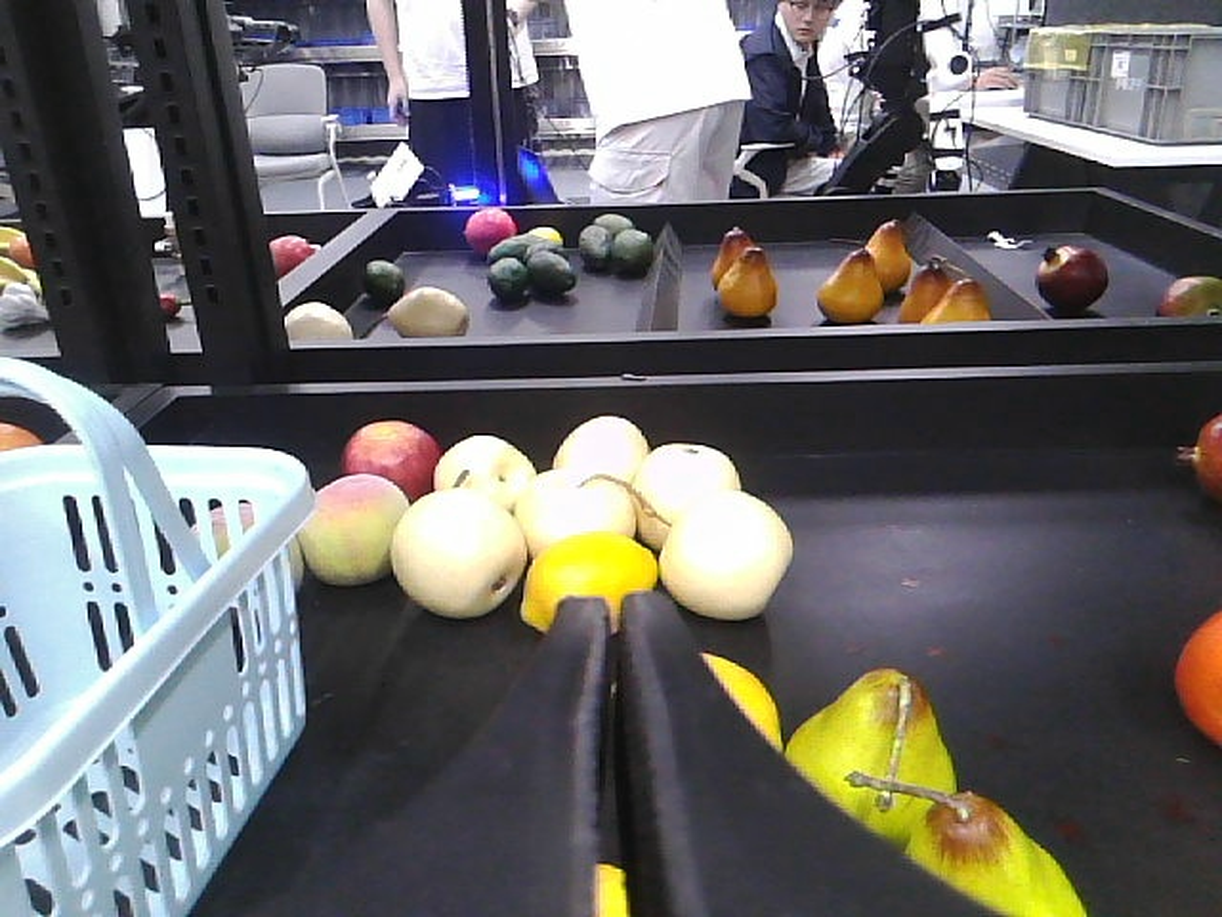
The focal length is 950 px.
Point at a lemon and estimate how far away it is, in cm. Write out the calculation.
Position in the image: (589, 570)
Edge pixels: (526, 587), (657, 569)
Apparent size = √((657 - 526)² + (587 - 569)²) = 132 px
Real size ≈ 8.3 cm
Distance from the camera = focal length × real size / apparent size = 950 × 8.3 / 132 = 59.7 cm
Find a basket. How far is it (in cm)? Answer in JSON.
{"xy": [115, 633], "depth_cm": 53.8}
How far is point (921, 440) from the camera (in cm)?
82.6
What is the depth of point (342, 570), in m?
0.64
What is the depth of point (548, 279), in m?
1.30
